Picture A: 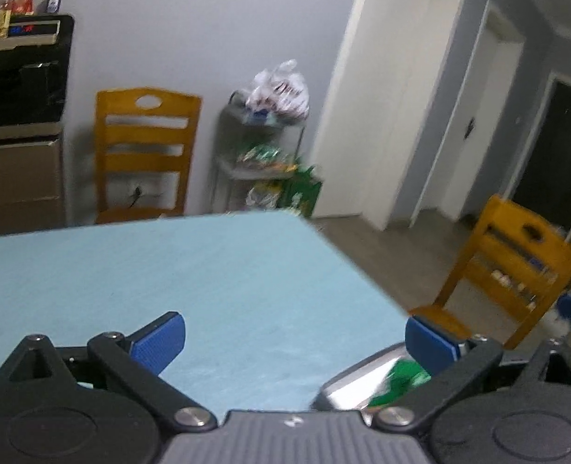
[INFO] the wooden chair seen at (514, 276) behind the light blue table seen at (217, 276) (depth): 386 millimeters
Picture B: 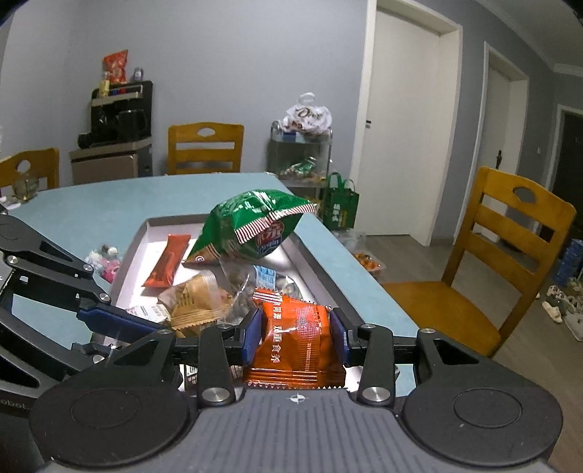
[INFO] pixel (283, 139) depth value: 1408 millimeters
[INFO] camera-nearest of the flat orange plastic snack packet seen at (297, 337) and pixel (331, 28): the flat orange plastic snack packet seen at (297, 337)
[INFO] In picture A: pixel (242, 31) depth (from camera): 1397 millimeters
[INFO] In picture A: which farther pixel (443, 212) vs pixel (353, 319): pixel (443, 212)
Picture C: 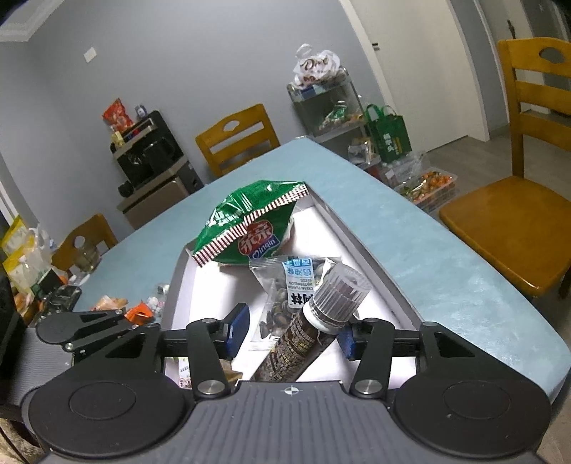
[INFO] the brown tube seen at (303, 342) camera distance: 103 millimeters
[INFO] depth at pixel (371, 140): 1540 millimeters
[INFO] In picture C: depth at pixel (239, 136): 1473 millimeters
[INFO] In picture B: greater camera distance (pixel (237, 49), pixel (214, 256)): pixel (237, 49)
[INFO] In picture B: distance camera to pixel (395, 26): 1479 millimeters
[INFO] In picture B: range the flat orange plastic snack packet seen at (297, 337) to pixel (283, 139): 1438 millimeters
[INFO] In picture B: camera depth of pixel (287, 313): 126 millimeters
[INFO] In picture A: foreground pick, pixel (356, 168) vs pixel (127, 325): pixel (127, 325)
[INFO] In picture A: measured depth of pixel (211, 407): 418 millimeters
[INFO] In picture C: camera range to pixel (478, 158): 1575 millimeters
